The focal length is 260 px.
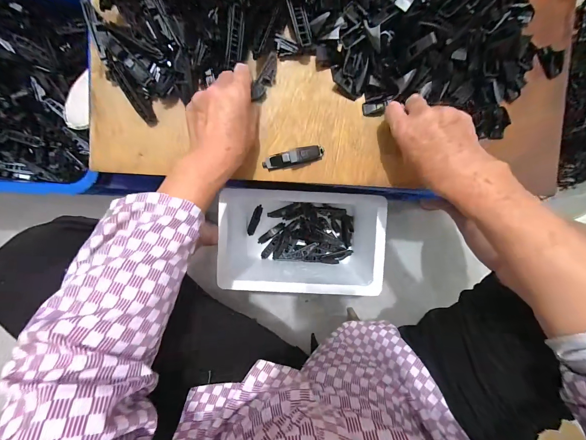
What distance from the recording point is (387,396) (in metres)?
0.318

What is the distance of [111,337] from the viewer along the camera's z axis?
0.682 feet

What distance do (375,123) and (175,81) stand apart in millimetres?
266

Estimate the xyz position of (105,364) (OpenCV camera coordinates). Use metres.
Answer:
(-0.139, 0.107, 0.197)

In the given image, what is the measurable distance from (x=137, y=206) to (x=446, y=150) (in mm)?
304

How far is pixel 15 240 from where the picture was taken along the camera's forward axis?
0.850 ft

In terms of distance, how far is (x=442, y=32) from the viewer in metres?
0.314

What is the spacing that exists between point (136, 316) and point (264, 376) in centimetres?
17.2

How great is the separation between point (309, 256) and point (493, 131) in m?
0.431

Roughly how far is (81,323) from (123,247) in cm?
6.4

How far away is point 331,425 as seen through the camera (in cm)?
19.9

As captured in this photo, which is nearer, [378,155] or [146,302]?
[146,302]

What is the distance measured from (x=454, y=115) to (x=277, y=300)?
57.0 centimetres

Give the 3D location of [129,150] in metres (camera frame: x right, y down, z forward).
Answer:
(-0.223, -0.096, 0.362)

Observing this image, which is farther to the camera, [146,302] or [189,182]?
[189,182]

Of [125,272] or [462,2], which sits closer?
[125,272]

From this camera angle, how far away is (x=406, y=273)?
0.685 metres

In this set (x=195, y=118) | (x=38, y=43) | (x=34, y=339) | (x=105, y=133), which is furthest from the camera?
(x=38, y=43)

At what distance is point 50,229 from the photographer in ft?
0.947

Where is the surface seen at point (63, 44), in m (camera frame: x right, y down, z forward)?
(-0.469, -0.358, 0.540)

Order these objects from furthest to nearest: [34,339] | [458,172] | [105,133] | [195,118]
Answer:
[105,133] > [195,118] > [458,172] > [34,339]

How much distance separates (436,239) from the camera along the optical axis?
26.06 inches

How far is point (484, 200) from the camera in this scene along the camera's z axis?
0.245 metres
